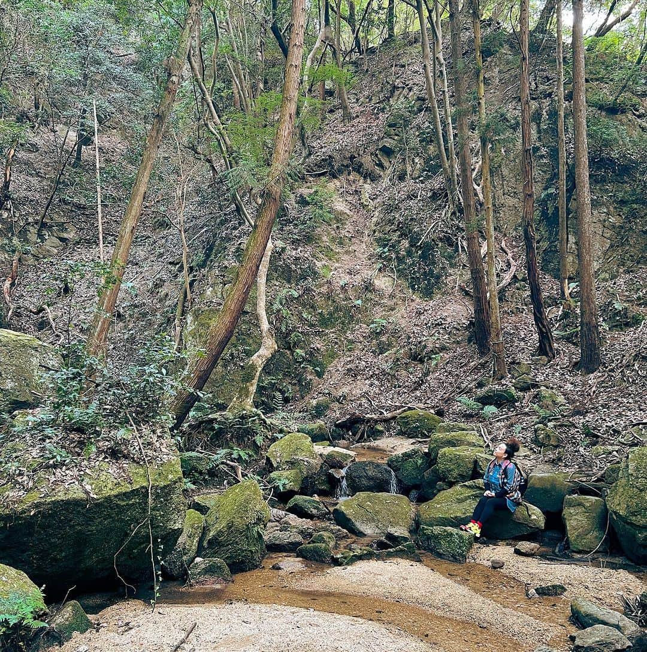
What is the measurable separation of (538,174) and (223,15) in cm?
1341

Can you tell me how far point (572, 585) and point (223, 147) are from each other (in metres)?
13.8

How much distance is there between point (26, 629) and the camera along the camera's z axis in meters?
3.64

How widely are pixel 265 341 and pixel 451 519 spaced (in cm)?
666

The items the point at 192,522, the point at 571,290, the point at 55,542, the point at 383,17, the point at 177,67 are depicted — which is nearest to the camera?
the point at 55,542

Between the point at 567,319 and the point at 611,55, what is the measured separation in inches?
467

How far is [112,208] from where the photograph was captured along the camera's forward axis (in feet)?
72.4

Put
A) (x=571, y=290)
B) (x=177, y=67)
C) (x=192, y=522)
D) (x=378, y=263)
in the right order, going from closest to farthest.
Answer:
(x=192, y=522), (x=177, y=67), (x=571, y=290), (x=378, y=263)

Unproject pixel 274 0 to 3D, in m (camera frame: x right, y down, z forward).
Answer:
(-1.92, -12.62, 18.27)

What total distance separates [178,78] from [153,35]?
33.5 feet

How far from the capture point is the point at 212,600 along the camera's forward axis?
4930mm

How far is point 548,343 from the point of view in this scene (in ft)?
40.3

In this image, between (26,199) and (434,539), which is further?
(26,199)

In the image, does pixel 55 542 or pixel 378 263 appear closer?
pixel 55 542

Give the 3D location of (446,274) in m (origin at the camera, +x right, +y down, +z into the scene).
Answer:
(4.42, -1.84, 16.92)

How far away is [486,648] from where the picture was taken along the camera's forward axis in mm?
4094

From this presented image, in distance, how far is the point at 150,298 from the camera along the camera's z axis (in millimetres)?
17219

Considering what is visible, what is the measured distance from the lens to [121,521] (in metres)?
4.52

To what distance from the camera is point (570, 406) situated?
32.3 ft

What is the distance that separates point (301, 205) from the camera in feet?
62.1

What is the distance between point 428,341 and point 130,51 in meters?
16.7

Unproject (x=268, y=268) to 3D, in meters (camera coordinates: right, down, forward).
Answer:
(-1.85, -1.93, 15.73)

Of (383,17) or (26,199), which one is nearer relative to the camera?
(26,199)
